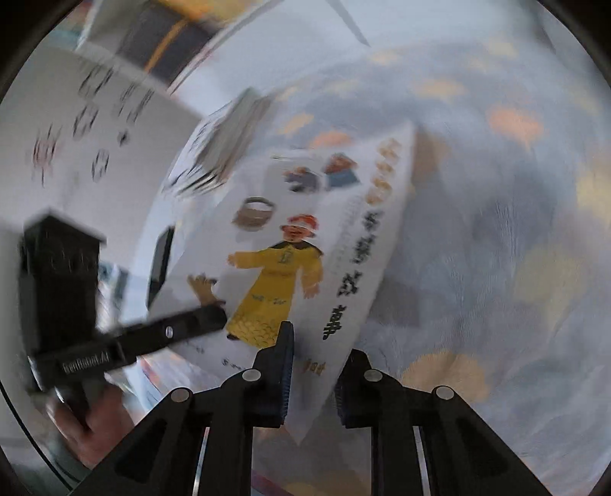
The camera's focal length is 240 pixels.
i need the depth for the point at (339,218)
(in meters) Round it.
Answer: 0.15 m
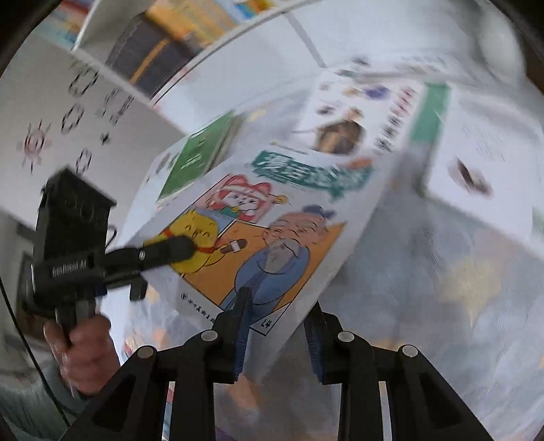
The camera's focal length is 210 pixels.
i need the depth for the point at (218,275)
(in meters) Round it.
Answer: 0.14 m
